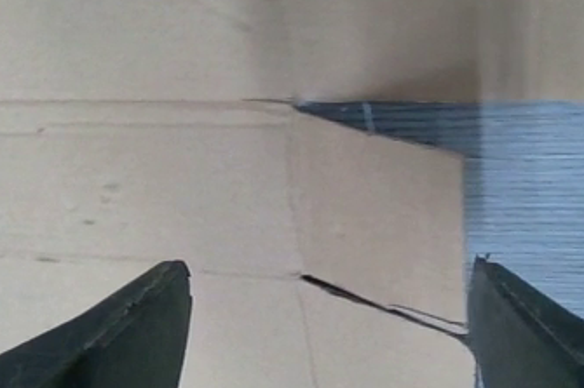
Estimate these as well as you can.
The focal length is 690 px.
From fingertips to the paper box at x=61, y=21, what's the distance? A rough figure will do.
About 0.11 metres
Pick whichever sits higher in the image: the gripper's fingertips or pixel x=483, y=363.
The gripper's fingertips
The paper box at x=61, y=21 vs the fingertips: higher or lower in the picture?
Higher
